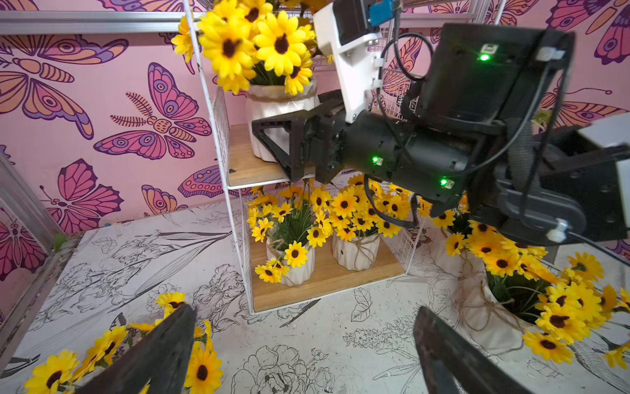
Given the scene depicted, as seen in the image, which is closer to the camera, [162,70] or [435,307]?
[435,307]

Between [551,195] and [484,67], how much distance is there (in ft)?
0.305

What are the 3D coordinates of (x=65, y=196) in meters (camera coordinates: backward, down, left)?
(-0.535, 0.008, 0.582)

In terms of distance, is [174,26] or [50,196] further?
[50,196]

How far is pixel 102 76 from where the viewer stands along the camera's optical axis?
0.453 metres

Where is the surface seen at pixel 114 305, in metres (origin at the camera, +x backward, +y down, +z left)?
(-0.396, 0.189, 0.342)

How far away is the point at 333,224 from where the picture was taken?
35.0cm

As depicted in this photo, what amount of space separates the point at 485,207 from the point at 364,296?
0.946ft

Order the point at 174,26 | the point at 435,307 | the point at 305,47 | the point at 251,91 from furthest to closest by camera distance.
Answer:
the point at 174,26 → the point at 435,307 → the point at 251,91 → the point at 305,47

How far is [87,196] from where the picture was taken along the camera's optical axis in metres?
0.551

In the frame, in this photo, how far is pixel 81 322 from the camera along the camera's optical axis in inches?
14.69

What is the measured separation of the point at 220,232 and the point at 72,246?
357 millimetres

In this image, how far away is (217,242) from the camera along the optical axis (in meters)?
0.515

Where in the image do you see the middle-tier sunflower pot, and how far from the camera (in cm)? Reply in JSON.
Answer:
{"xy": [283, 108], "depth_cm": 24.6}

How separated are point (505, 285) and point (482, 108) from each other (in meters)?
0.293

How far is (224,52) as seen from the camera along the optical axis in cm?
18.8

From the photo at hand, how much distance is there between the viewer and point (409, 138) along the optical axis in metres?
0.184

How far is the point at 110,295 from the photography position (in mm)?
411
